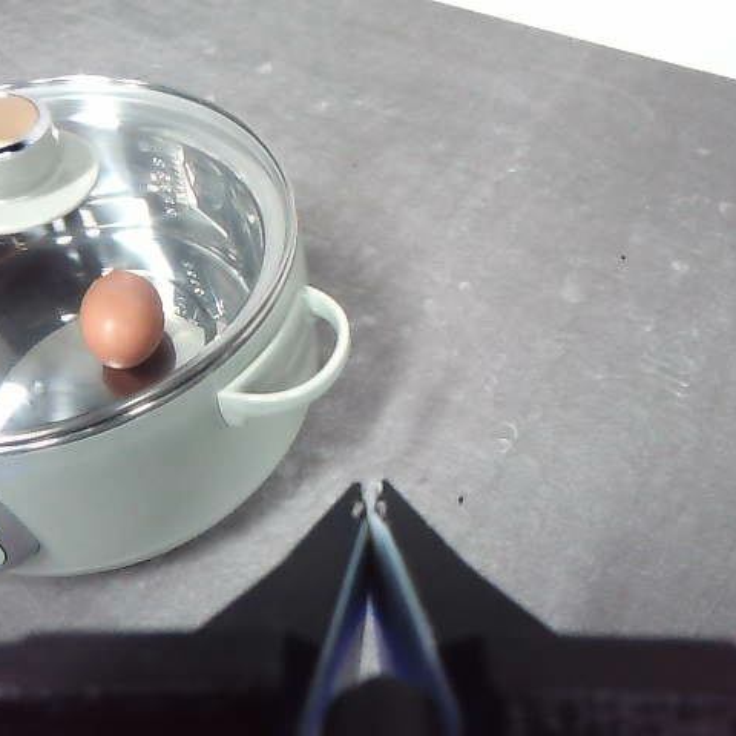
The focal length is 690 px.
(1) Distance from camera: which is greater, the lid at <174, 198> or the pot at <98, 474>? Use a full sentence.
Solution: Of the lid at <174, 198> and the pot at <98, 474>, the more distant from the viewpoint is the lid.
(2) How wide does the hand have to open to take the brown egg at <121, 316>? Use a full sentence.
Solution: Side to side, the width of the brown egg at <121, 316> is about 0.044 metres.
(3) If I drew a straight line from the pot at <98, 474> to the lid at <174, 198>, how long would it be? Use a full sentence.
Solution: The direct distance between the pot at <98, 474> and the lid at <174, 198> works out to 0.192 metres.
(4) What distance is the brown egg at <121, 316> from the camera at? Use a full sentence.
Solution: From the lens, the brown egg at <121, 316> is about 0.359 metres away.
